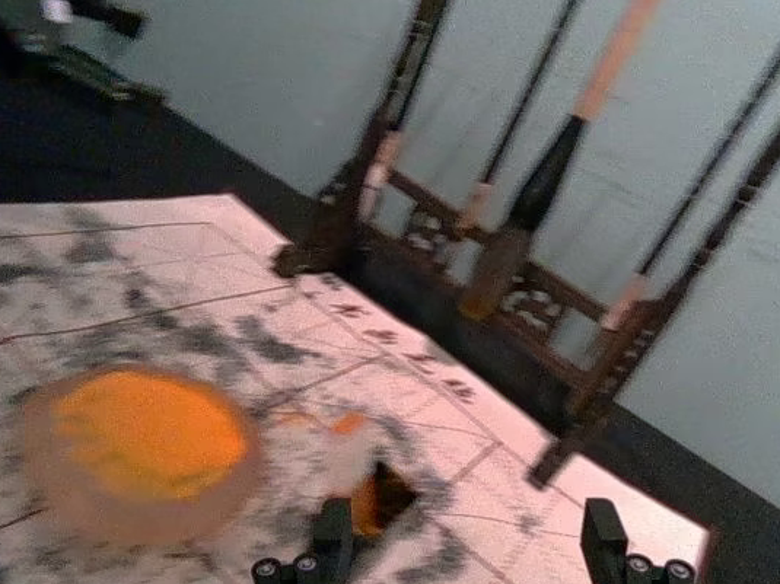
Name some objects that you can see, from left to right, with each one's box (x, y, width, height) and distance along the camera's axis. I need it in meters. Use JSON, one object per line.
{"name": "bowl with orange contents", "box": [20, 366, 242, 179], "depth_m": 0.238}
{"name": "dark wooden rack", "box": [274, 108, 333, 326], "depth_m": 0.391}
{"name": "orange and black object", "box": [350, 460, 68, 80], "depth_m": 0.238}

